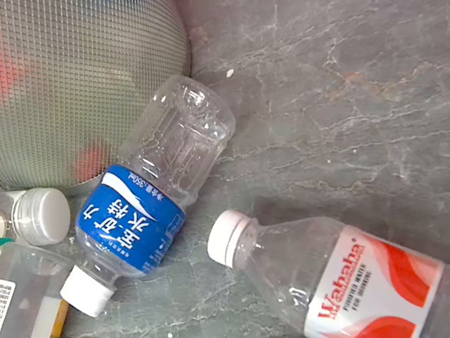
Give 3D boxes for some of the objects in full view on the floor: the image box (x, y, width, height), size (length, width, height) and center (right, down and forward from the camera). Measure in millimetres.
- clear plastic bottle: [62, 76, 172, 241]; [157, 49, 65]; [-47, 26, 298] mm
- blue label plastic bottle: [78, 165, 107, 109]; [49, 47, 65]; [-55, 40, 292] mm

